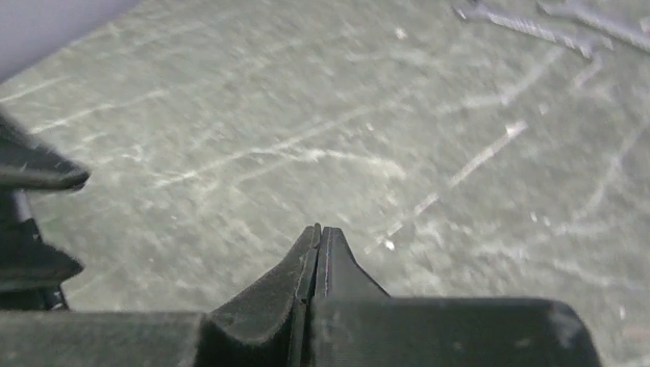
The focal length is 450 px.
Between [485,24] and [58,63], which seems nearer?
[485,24]

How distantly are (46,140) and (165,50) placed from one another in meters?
0.17

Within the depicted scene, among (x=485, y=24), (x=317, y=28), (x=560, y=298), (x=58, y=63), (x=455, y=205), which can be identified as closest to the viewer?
(x=560, y=298)

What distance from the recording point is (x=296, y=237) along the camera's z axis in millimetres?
402

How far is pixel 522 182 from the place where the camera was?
38.7 centimetres

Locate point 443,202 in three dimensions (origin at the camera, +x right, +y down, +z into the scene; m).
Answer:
(0.104, 0.016, 0.392)

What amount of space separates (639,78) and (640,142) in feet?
0.25

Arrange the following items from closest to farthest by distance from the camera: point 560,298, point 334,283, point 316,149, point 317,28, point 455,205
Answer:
point 334,283 → point 560,298 → point 455,205 → point 316,149 → point 317,28

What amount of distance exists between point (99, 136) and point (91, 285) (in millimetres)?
182

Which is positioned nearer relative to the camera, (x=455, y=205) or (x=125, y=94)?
(x=455, y=205)

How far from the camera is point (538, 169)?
39.0cm

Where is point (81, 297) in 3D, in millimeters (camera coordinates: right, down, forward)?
(-219, 103, 413)

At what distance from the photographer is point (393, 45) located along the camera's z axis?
1.650ft

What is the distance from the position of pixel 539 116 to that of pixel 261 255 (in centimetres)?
28.7

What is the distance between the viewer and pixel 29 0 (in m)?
0.58

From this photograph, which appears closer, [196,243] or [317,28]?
[196,243]

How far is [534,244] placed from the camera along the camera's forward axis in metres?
0.36

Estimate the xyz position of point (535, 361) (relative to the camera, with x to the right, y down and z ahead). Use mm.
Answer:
(15, 12, 30)

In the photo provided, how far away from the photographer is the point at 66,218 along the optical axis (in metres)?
0.47

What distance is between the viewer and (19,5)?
1.895ft

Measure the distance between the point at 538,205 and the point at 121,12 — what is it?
607 millimetres

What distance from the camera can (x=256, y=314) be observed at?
3.07 inches

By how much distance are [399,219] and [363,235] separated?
0.03 m
